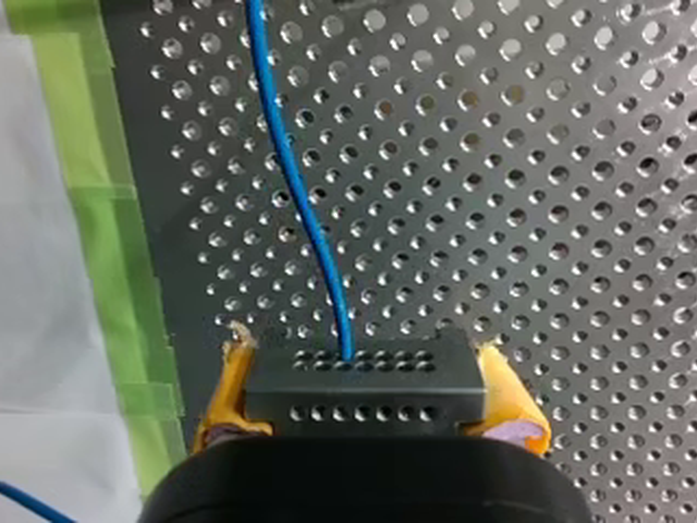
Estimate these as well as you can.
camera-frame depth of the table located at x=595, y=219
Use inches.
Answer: Depth: 12.7 inches.
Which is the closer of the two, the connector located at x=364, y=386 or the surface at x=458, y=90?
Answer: The connector located at x=364, y=386 is the nearer one.
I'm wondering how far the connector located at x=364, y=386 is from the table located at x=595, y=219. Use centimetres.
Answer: Looks like 24.9 centimetres.
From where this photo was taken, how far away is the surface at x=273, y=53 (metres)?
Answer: Its depth is about 0.318 metres.
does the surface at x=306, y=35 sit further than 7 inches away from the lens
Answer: yes
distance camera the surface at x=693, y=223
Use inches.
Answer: 12.5 inches from the camera.
